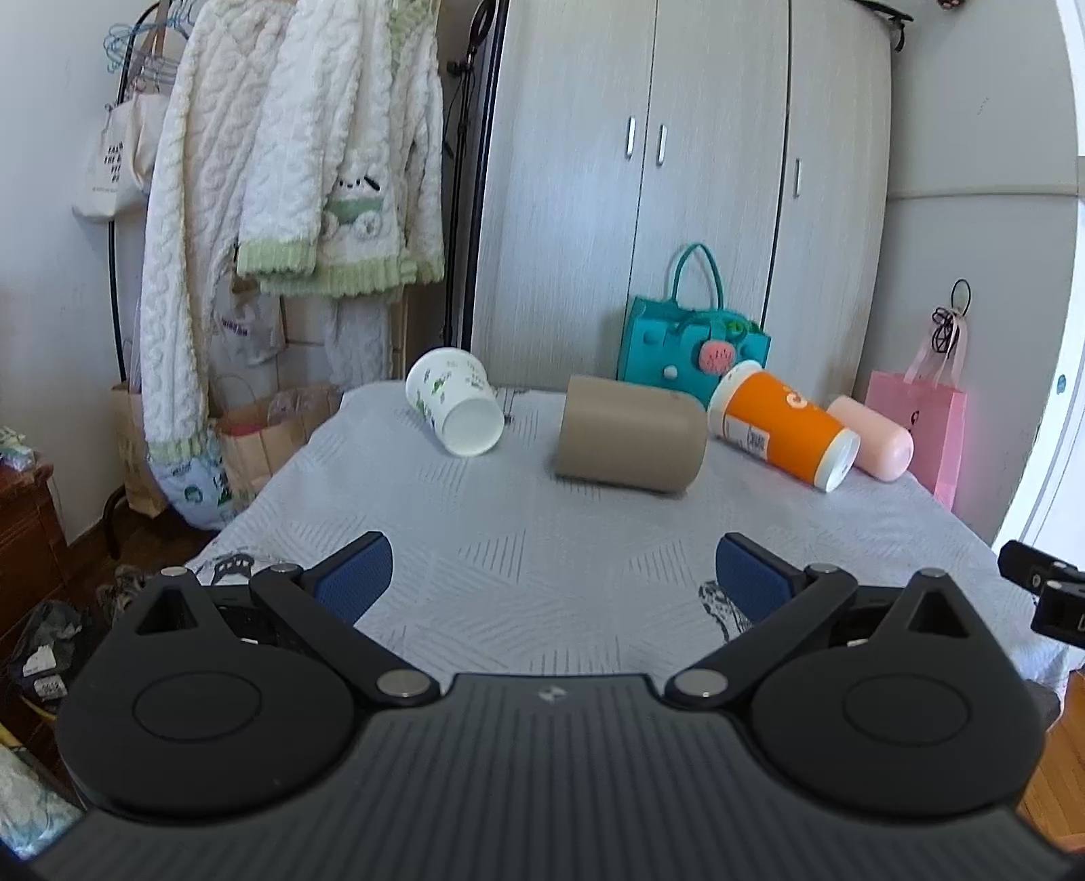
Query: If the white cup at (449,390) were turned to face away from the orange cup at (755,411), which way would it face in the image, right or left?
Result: Left.
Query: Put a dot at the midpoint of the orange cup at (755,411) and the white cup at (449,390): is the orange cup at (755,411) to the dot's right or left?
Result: Right.
